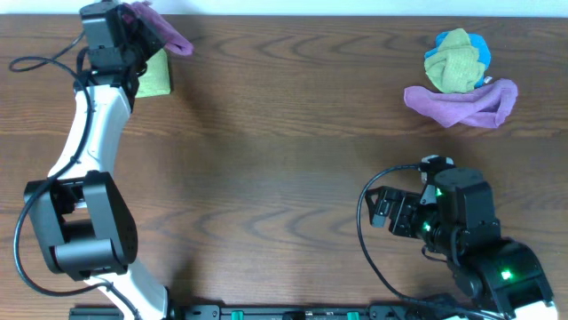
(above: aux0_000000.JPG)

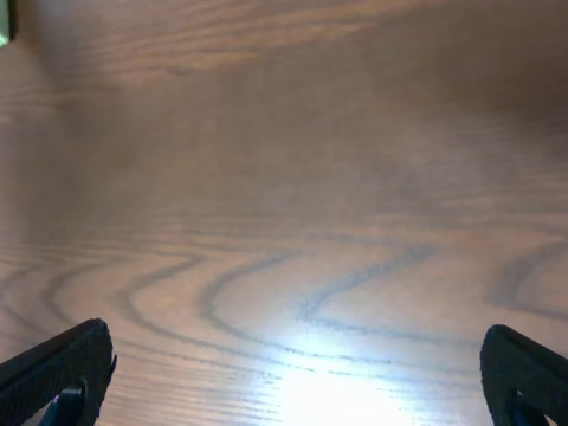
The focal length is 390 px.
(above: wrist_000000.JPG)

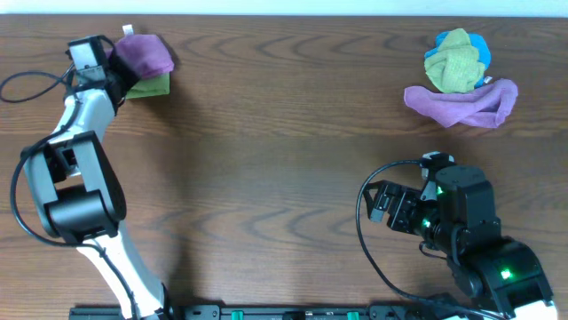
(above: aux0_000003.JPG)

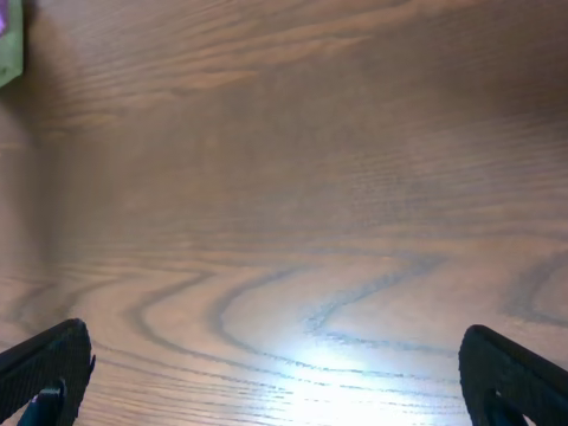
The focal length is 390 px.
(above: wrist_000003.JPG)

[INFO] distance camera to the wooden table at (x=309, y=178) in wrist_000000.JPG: 0.312 m
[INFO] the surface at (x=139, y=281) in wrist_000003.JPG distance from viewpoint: 0.383 m
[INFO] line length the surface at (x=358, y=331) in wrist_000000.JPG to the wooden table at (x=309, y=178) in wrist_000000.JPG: 0.125 m
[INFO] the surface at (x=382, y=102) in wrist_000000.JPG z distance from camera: 0.294 m
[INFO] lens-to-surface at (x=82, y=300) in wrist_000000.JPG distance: 0.401 m
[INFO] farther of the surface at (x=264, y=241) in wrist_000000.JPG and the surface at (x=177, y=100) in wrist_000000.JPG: The surface at (x=177, y=100) in wrist_000000.JPG
